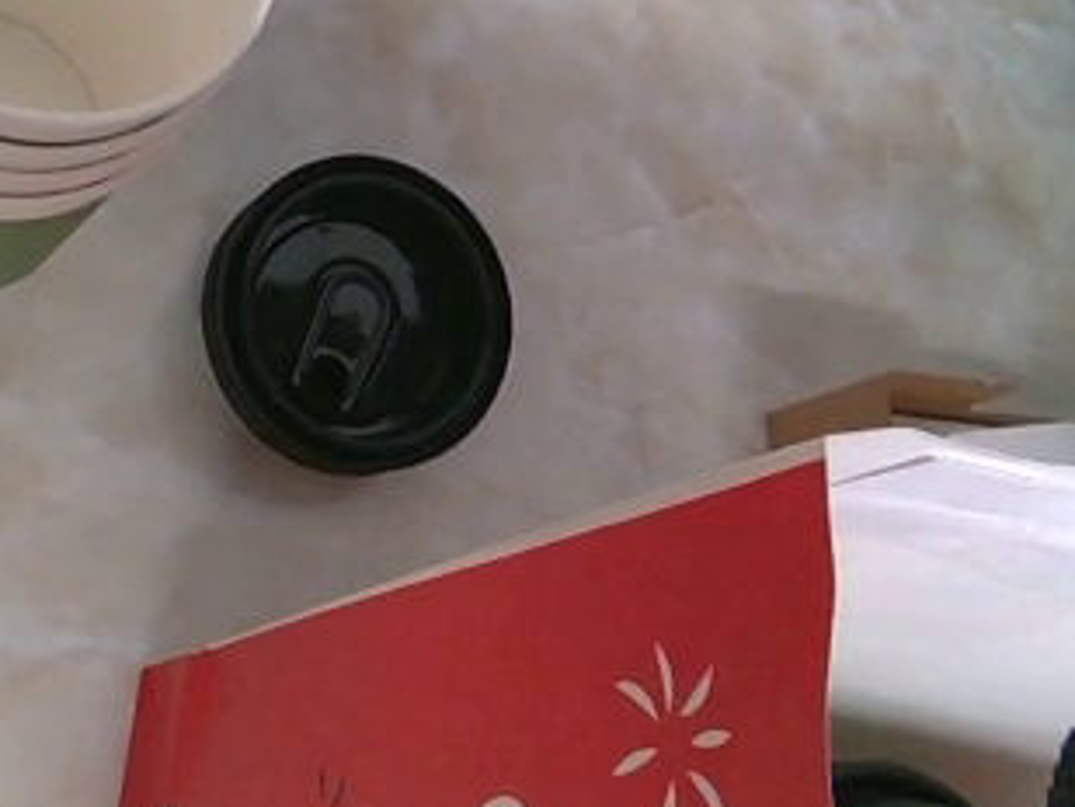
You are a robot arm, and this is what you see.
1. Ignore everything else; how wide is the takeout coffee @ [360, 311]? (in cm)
9.1 centimetres.
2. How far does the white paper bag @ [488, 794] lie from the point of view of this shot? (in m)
0.192 metres.
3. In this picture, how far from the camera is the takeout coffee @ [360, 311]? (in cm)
40.1 centimetres.
